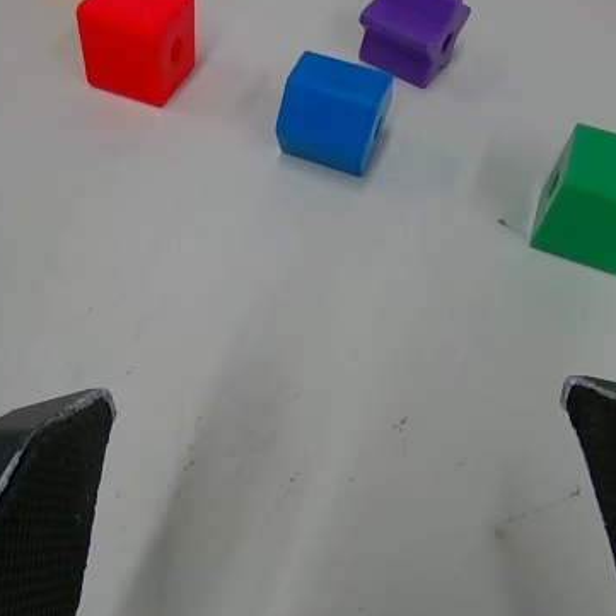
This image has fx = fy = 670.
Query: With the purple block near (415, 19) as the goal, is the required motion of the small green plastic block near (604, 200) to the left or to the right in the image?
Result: left
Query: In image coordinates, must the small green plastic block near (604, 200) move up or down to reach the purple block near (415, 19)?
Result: up
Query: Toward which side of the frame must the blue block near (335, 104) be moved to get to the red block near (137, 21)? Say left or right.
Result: left
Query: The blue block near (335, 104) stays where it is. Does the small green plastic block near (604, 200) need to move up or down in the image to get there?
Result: up
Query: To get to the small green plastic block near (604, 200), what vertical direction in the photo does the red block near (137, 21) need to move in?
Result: down
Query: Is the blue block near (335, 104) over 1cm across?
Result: yes
